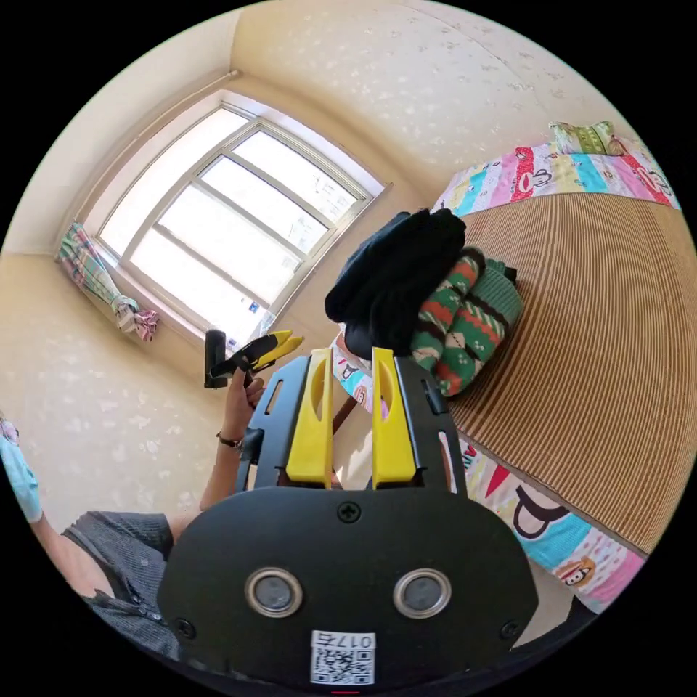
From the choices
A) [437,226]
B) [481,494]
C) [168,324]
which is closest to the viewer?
[481,494]

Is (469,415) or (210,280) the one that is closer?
(469,415)

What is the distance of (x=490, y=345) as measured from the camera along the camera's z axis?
0.308 metres

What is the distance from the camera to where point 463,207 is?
32.64 inches

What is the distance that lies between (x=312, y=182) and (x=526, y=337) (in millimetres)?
2122

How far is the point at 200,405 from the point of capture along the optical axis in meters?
1.223

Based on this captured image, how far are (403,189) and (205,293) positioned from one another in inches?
78.57

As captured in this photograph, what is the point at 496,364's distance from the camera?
362 millimetres

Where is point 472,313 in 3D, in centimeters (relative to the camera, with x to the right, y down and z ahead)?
(23.0, -8.1, 34.0)

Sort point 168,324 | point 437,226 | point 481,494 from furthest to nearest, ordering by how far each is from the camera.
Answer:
point 168,324 > point 437,226 > point 481,494

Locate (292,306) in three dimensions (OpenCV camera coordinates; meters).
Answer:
(-0.443, -0.379, 1.503)

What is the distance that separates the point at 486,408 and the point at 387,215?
5.862 ft

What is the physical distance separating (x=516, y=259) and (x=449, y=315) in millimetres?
376

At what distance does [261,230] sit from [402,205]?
126.7cm

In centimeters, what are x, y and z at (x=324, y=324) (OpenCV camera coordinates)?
(-20.0, -24.9, 160.6)

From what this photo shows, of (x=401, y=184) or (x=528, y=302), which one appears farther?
(x=401, y=184)

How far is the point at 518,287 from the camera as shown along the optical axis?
397 mm

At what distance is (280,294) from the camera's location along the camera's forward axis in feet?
4.977

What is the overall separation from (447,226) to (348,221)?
148.3 cm

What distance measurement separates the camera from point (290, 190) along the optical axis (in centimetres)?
142.2

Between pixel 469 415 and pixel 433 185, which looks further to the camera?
pixel 433 185

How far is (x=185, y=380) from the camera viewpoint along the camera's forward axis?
133.0 cm

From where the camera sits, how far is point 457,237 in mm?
361
